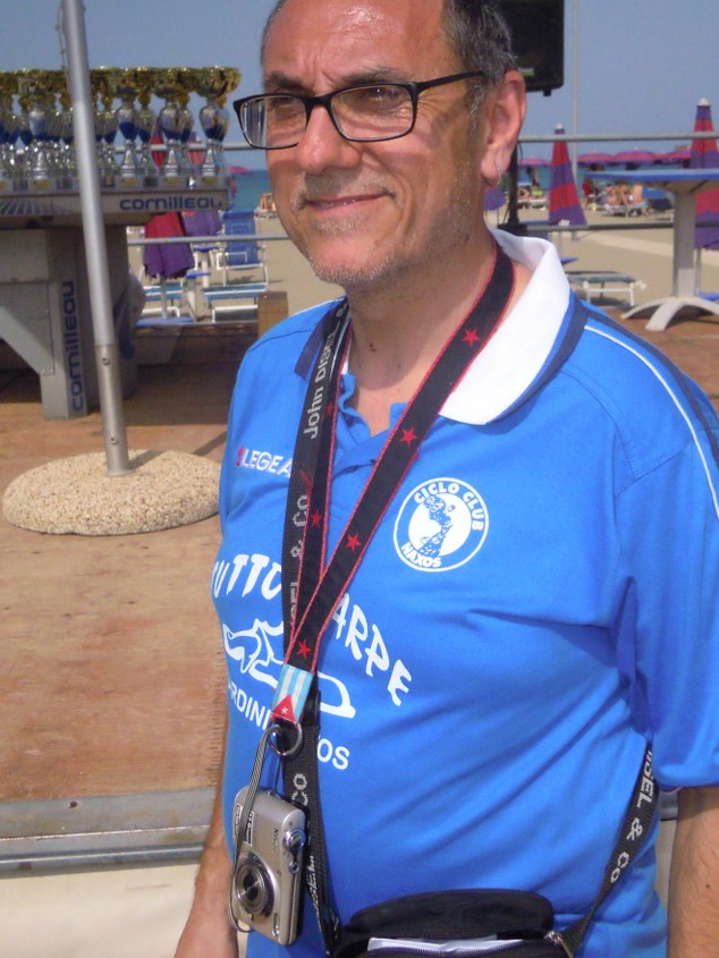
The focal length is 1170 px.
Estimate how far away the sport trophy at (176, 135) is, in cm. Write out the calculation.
Edges: (173, 69), (173, 187)
True span ≈ 38.4 cm
Apparent span = 187 - 69 = 118 px
Depth = focal length × true span / apparent span = 1170 × 38.4 / 118 = 380.7 cm
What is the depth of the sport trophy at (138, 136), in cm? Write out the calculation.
Edges: (132, 69), (138, 188)
True span ≈ 38.4 cm
Apparent span = √((138 - 132)² + (188 - 69)²) = 119 px
Depth = focal length × true span / apparent span = 1170 × 38.4 / 119 = 377.5 cm
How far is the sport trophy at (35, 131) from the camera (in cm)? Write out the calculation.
Edges: (32, 70), (46, 191)
True span ≈ 39.0 cm
Apparent span = √((46 - 32)² + (191 - 70)²) = 122 px
Depth = focal length × true span / apparent span = 1170 × 39.0 / 122 = 374.0 cm
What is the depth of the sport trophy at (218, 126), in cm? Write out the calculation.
Edges: (224, 67), (205, 175)
True span ≈ 37.6 cm
Apparent span = √((224 - 205)² + (175 - 67)²) = 110 px
Depth = focal length × true span / apparent span = 1170 × 37.6 / 110 = 399.9 cm
